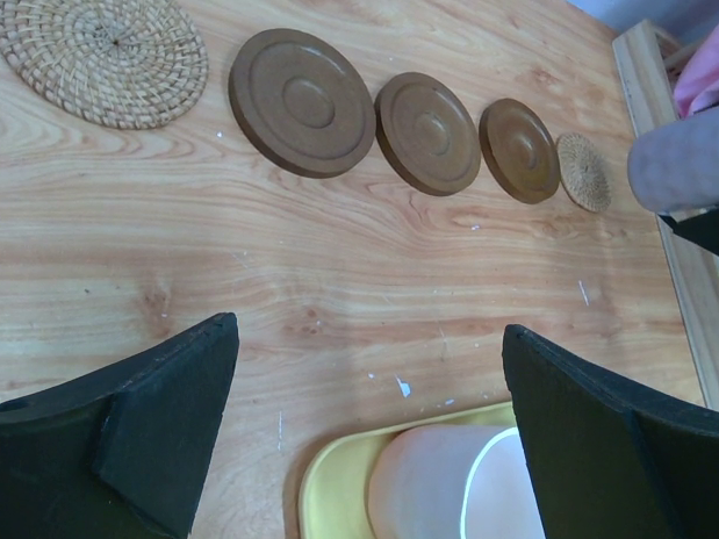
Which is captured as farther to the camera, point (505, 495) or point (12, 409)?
point (505, 495)

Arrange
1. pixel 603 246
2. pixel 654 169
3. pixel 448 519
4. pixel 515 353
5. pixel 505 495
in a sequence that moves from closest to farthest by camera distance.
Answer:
pixel 515 353
pixel 448 519
pixel 505 495
pixel 654 169
pixel 603 246

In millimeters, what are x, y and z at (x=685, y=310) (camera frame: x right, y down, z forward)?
(416, 53, 562)

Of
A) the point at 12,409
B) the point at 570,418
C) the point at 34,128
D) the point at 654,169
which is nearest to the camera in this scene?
the point at 12,409

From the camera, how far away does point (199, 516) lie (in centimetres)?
22.8

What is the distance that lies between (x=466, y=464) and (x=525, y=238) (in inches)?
10.54

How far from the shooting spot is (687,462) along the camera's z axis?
61mm

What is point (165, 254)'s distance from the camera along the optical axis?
253mm

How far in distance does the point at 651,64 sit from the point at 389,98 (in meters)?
0.47

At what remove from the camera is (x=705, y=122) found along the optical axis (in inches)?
15.03

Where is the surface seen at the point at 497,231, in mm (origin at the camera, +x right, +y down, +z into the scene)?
(125, -34, 409)

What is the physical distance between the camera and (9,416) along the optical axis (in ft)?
0.21

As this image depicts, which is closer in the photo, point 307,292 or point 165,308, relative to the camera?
point 165,308

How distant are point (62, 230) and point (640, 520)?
25.8 cm

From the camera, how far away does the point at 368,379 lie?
0.987 feet

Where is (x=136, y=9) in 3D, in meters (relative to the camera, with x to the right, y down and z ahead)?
(-0.134, -0.157, 0.275)

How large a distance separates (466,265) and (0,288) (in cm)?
30.4

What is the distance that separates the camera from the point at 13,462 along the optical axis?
58mm

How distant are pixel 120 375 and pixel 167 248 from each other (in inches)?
6.90

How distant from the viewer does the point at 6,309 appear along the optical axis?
0.688 ft

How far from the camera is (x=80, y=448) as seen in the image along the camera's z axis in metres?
0.07

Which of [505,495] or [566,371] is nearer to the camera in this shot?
[566,371]

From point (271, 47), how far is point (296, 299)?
0.573 feet
